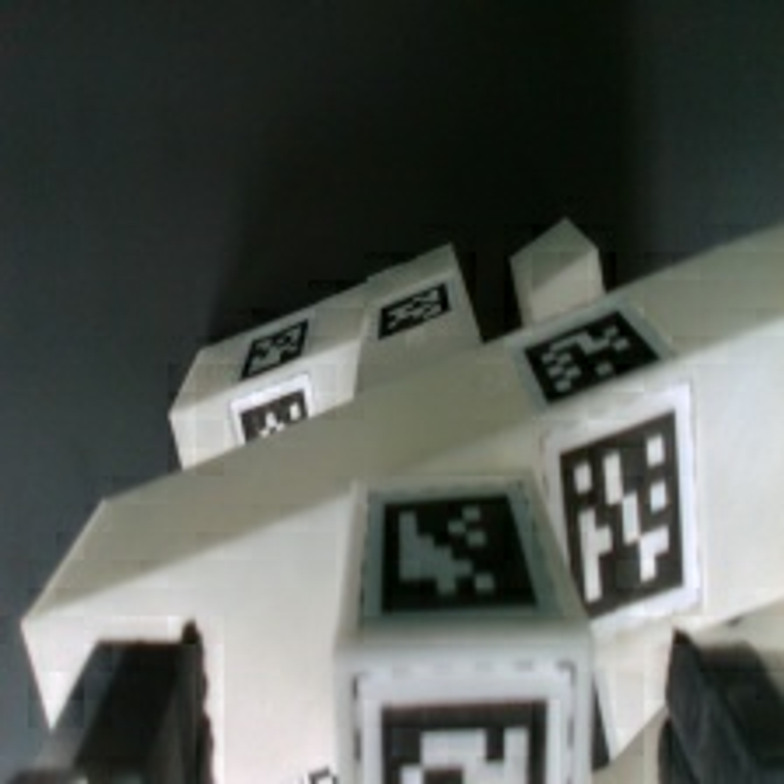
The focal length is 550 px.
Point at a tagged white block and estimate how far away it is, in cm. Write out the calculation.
Position in the image: (467, 642)
Opposite edges: (344, 631), (586, 631)
Apparent size = 586 - 344 = 242 px
Physical size ≈ 3.1 cm
Distance from the camera = focal length * physical size / apparent size = 550 * 3.1 / 242 = 7.0 cm
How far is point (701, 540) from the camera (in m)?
0.107
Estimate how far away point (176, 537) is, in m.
0.111
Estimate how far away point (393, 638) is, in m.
0.072
